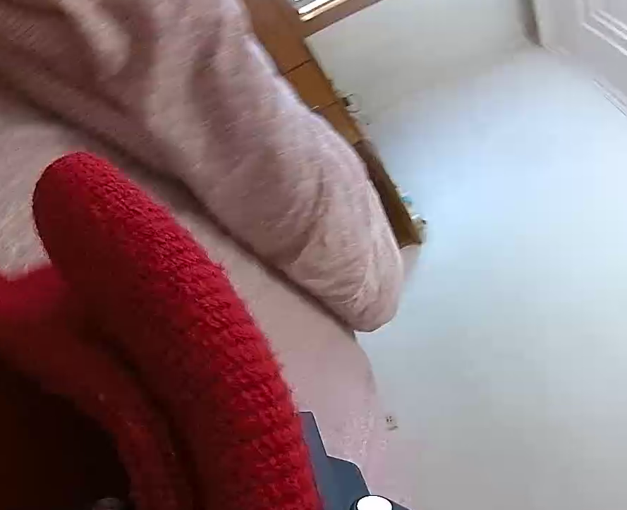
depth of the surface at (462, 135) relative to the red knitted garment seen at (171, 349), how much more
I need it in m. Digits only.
2.46
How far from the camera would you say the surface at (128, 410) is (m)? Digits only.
0.07
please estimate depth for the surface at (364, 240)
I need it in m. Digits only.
0.80
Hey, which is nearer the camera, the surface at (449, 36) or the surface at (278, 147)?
surface at (278, 147)
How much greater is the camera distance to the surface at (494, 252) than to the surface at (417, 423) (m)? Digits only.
0.29
